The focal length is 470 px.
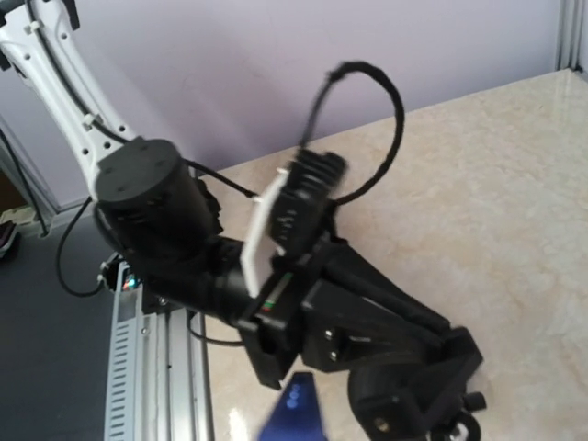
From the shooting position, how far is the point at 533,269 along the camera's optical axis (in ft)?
1.675

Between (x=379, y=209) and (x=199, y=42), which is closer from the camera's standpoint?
(x=379, y=209)

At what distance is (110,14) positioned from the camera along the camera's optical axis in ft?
2.073

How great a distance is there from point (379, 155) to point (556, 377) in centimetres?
41.6

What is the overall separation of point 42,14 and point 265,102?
0.476m

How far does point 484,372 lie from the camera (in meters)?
0.445

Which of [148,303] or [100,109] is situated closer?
[100,109]

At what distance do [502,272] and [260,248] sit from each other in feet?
1.252

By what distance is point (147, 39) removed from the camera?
66.9 centimetres

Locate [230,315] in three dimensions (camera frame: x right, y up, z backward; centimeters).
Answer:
(-3.8, -6.0, -29.2)

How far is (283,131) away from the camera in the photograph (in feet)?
2.718

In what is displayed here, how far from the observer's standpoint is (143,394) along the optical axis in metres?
0.522

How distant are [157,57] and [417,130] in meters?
0.430

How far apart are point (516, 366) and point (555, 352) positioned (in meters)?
0.044

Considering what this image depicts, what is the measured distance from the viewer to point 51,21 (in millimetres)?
337

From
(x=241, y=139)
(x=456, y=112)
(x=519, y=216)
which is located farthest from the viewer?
(x=241, y=139)

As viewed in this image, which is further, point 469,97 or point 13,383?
point 469,97

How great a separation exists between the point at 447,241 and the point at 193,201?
39.1 cm

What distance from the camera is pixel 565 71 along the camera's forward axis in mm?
764

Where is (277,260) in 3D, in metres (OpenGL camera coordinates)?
(-0.007, -0.023, -0.275)

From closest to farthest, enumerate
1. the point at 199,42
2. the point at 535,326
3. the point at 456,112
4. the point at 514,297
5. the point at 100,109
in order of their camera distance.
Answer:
the point at 100,109
the point at 535,326
the point at 514,297
the point at 199,42
the point at 456,112

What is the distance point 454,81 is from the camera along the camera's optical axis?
2.669 feet

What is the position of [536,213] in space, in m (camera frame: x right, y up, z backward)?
(0.319, 0.009, -0.565)
